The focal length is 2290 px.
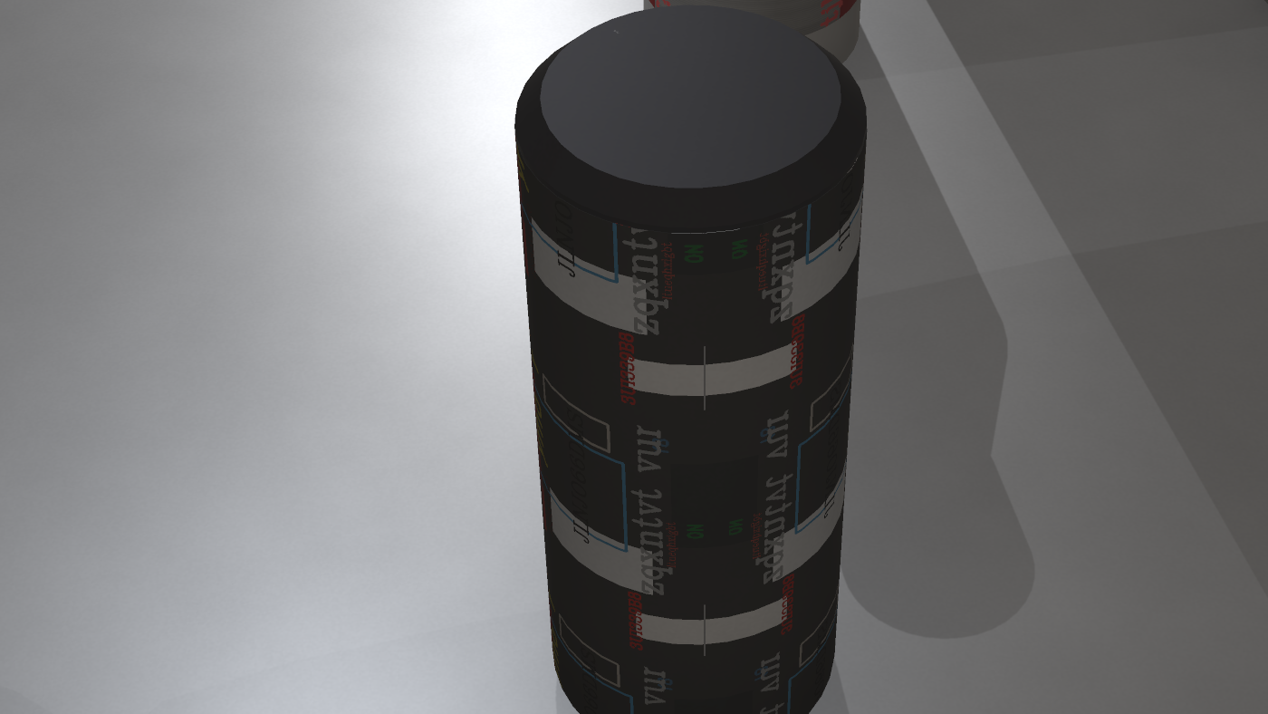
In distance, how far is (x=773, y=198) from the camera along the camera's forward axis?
328mm

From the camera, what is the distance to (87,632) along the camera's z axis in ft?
1.454

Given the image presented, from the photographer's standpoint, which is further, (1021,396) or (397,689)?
(1021,396)

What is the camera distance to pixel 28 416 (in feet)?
1.596

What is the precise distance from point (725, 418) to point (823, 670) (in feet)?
0.272

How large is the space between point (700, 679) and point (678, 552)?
0.109 ft

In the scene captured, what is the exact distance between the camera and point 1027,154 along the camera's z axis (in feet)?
1.781

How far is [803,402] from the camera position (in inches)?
14.15

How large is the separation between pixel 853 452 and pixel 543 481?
103mm

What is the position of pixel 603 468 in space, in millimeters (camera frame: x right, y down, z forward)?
(-5, 18, 367)

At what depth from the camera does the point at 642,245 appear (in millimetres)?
330

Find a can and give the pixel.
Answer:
(692, 355)

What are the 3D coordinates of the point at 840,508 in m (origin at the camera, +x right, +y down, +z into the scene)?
(0.036, 0.026, 0.395)

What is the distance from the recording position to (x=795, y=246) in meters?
0.335

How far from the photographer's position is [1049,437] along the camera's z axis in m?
0.476

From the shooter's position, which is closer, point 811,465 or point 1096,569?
point 811,465

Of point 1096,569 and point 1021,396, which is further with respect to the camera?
point 1021,396

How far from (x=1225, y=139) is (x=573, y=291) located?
25.4 cm
